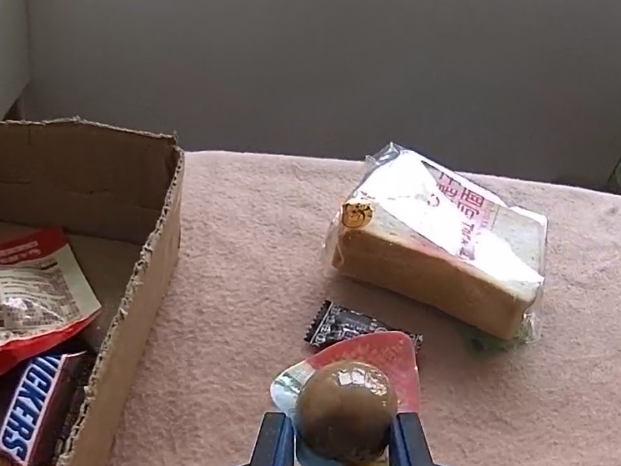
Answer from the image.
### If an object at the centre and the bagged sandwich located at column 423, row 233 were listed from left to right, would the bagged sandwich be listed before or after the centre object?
after

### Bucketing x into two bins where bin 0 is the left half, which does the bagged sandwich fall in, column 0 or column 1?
column 1

